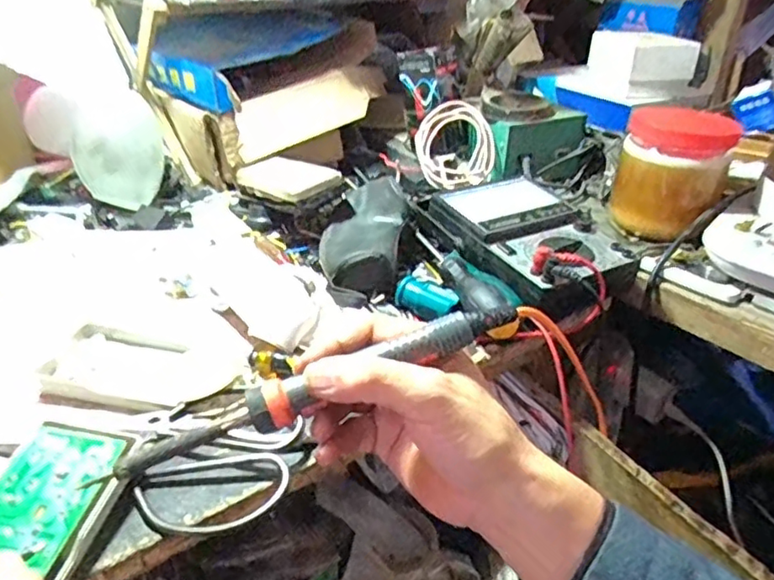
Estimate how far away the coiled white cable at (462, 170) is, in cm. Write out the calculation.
Edges: (455, 99), (455, 189)
Actual span across the line of sight ≈ 10.0 cm
Apparent span = 189 - 99 = 90 px
Focal length ≈ 620 px
Distance from the camera = focal length * actual span / apparent span = 620 * 10.0 / 90 = 68.9 cm
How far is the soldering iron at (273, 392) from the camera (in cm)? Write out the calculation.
Edges: (77, 488), (517, 309)
Actual span across the line of sight ≈ 24.3 cm
Apparent span = sqrt((517 - 77)^2 + (488 - 309)^2) = 475 px
Distance from the camera = focal length * actual span / apparent span = 620 * 24.3 / 475 = 31.7 cm
